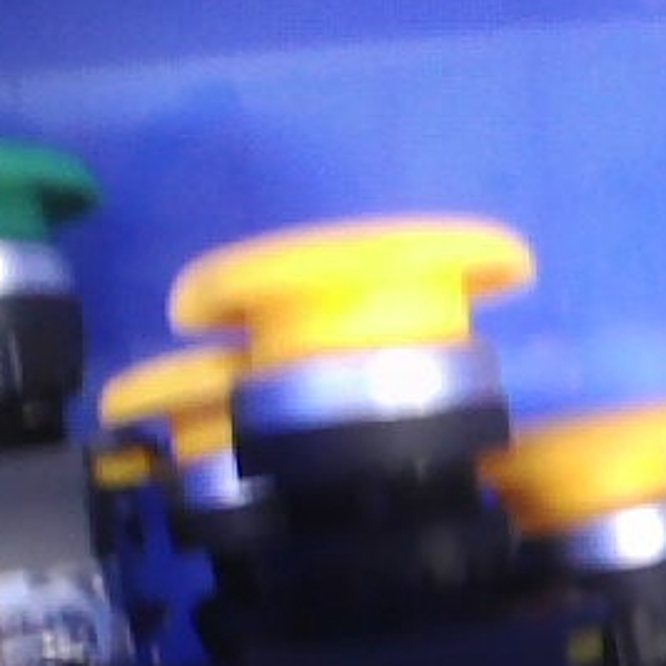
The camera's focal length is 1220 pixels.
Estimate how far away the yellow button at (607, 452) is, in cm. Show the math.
Physical span ≈ 1.2 cm
Opposite edges: (595, 414), (625, 507)
Span in pixels = √((625 - 595)² + (507 - 414)²) = 98 px
Depth = focal length × physical span / span in pixels = 1220 × 1.2 / 98 = 14.9 cm
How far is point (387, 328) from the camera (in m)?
0.121
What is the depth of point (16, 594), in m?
0.147
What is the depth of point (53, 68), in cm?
17.3
